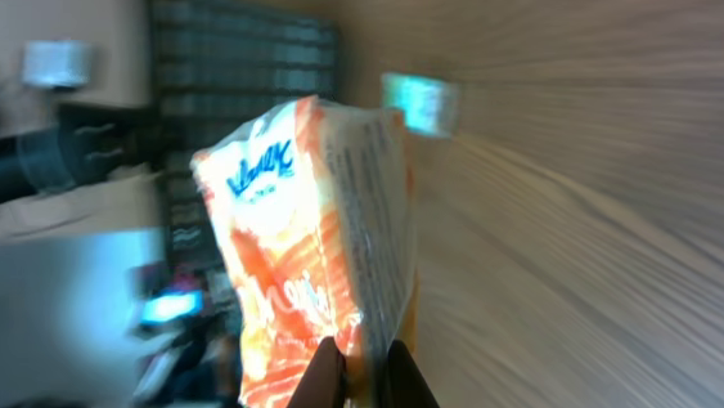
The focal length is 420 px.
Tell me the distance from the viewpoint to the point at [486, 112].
~13.9 in

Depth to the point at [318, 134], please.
~3.6 in

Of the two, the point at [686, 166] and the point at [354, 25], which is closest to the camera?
The point at [686, 166]

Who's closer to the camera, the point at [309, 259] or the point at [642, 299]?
The point at [309, 259]

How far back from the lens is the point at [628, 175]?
~9.6 in

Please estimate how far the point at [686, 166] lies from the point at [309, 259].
~8.6 in

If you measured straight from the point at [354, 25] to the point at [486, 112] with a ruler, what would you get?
~12.4 in

